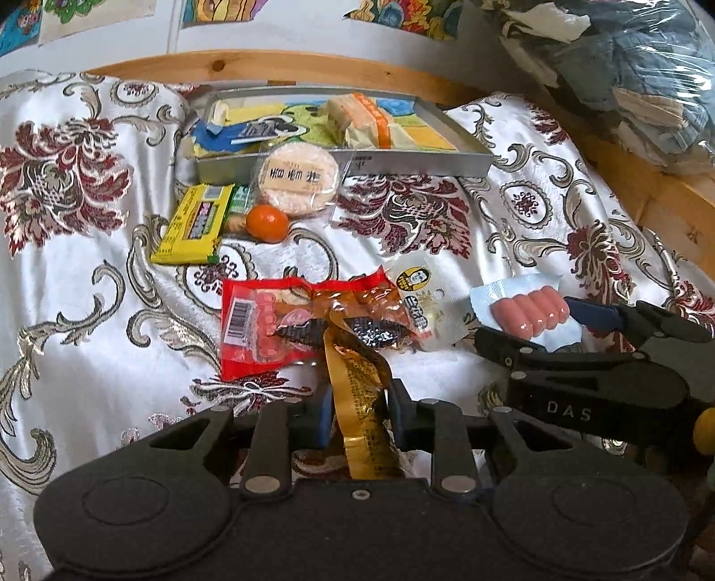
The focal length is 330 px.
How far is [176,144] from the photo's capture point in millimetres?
290

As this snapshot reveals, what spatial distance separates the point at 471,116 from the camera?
0.46 meters

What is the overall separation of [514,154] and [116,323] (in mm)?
493

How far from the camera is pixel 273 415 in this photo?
0.09 m

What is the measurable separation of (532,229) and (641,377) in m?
0.28

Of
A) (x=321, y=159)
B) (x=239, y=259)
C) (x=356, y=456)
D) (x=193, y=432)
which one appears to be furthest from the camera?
(x=321, y=159)

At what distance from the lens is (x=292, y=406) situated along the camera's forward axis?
0.10 metres

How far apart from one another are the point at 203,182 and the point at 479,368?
0.30 m

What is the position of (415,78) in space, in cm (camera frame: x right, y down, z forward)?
(9.6, -40.8, 48.8)

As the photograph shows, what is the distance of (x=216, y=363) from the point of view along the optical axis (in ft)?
0.63

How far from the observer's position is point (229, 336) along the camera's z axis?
205 mm

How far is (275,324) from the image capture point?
216 millimetres

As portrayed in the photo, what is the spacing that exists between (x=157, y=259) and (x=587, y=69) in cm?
59.2

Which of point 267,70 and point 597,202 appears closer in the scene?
point 597,202

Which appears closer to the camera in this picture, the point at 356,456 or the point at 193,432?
the point at 193,432

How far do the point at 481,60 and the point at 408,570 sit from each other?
2.633 feet

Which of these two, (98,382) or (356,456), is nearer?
(356,456)

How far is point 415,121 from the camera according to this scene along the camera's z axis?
19.11 inches

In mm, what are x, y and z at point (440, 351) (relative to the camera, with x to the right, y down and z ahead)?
(55, 31, 228)

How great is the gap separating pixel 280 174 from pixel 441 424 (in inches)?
9.97

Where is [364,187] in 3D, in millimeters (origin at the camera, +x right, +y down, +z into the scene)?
(3, -124, 329)

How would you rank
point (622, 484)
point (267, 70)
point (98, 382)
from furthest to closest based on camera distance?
1. point (267, 70)
2. point (98, 382)
3. point (622, 484)

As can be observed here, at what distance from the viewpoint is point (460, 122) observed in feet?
1.50
